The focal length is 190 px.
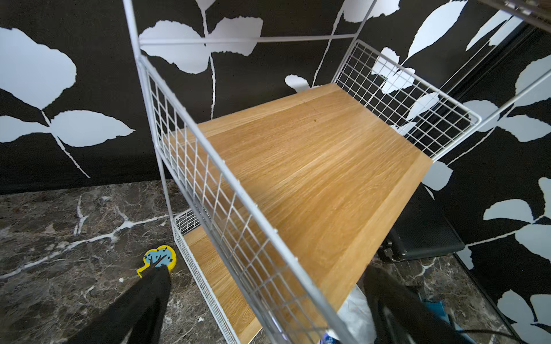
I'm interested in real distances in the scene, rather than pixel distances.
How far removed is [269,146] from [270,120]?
4.1cm

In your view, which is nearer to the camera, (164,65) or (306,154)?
(306,154)

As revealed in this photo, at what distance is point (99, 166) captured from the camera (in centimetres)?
37.9

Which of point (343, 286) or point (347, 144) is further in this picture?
point (347, 144)

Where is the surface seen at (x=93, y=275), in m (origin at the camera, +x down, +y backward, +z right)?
(0.155, -0.293, -0.268)

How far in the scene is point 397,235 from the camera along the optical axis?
428 millimetres

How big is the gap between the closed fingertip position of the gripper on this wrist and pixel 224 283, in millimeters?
276

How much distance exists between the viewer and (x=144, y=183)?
398 millimetres

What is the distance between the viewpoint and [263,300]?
123 mm

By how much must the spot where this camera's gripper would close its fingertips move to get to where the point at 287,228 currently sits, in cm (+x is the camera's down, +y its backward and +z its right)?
(-0.5, -5.8, 1.3)

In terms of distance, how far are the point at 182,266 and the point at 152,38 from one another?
32.9 cm

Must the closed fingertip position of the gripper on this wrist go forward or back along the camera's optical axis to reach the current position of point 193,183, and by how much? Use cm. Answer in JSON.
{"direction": "forward", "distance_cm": 6.0}

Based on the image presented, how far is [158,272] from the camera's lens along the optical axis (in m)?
0.09

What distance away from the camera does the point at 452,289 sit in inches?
18.20

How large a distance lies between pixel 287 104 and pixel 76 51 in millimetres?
271

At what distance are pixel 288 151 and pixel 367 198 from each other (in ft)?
0.30

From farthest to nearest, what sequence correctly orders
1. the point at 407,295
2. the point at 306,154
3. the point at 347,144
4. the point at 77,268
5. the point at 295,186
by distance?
1. the point at 77,268
2. the point at 347,144
3. the point at 306,154
4. the point at 295,186
5. the point at 407,295

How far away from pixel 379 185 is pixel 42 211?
0.51 meters

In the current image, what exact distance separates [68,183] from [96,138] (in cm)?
10.7

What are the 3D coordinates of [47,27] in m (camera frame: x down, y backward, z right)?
(-0.147, -0.215, -0.251)

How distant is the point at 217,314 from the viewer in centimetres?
28.9

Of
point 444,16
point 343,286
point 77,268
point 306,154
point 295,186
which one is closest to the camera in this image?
point 343,286

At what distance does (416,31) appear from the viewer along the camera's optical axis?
371 millimetres

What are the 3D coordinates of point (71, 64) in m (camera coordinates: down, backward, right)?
(-0.123, -0.248, -0.256)

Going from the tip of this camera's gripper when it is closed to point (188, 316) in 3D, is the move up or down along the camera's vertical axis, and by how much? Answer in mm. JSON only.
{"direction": "down", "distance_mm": 165}

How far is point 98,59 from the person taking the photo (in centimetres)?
25.3

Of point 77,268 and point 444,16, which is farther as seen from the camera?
point 444,16
